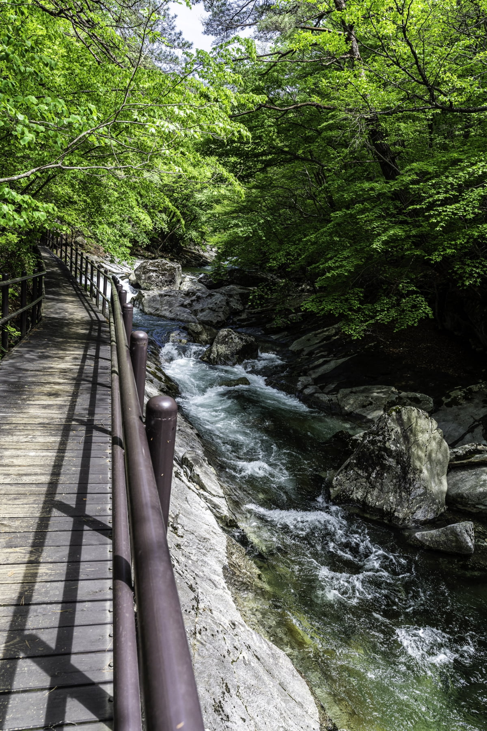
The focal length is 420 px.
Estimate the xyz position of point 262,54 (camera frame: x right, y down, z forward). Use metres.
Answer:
(0.60, -9.83, 13.25)

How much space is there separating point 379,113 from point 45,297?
10.5 metres

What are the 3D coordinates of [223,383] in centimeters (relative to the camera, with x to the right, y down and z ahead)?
(-60, 55, 1288)

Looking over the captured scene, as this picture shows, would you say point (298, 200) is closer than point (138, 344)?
No

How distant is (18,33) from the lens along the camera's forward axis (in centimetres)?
545

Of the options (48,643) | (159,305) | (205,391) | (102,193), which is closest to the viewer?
(48,643)

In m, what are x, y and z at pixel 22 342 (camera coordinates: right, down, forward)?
(-4.16, -0.43, 7.90)

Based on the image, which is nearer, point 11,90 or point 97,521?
point 97,521

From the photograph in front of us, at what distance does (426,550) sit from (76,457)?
5.41 meters

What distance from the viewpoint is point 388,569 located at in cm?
602

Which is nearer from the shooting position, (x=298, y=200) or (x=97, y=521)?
(x=97, y=521)

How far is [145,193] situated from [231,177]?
210 centimetres

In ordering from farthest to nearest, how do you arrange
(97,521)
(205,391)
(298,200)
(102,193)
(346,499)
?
1. (298,200)
2. (205,391)
3. (102,193)
4. (346,499)
5. (97,521)

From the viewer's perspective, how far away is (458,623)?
5.32 m

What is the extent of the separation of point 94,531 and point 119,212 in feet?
32.9

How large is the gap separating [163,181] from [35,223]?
303 centimetres

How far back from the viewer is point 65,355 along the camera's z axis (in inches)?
293

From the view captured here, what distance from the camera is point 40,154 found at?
289 inches

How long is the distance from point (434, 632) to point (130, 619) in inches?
217

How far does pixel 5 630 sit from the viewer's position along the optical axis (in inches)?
88.5

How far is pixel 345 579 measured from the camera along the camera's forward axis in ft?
18.9

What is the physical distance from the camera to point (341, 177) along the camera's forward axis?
41.8 feet

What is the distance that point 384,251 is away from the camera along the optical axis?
12.7 metres
